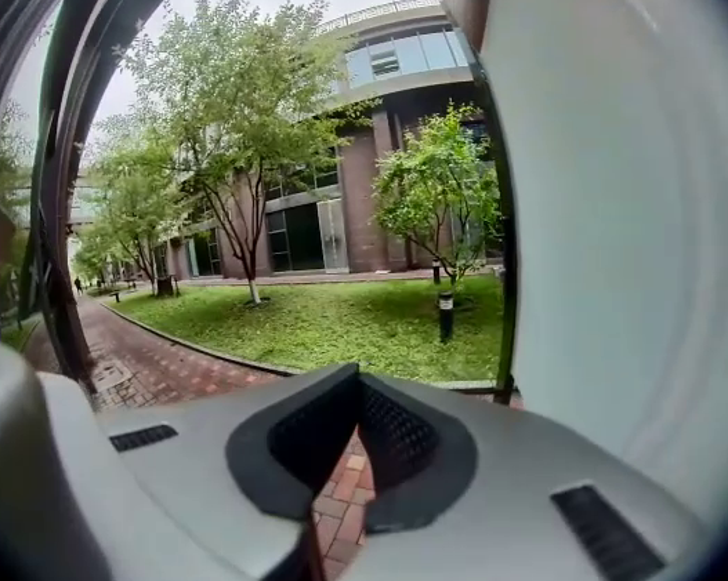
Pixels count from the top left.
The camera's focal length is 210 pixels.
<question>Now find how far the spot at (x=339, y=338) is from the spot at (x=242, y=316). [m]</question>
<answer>2.13m</answer>
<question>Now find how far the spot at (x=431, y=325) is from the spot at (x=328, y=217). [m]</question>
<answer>5.49m</answer>
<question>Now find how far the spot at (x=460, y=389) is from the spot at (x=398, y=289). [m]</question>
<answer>2.93m</answer>
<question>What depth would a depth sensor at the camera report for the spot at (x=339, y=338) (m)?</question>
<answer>2.46m</answer>
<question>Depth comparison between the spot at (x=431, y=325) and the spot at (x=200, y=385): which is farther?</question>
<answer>the spot at (x=431, y=325)</answer>
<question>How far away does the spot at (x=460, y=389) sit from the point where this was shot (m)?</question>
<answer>1.38m</answer>
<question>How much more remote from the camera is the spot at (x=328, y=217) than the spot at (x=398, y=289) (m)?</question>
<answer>2.44m</answer>
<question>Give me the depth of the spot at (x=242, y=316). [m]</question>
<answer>3.43m</answer>
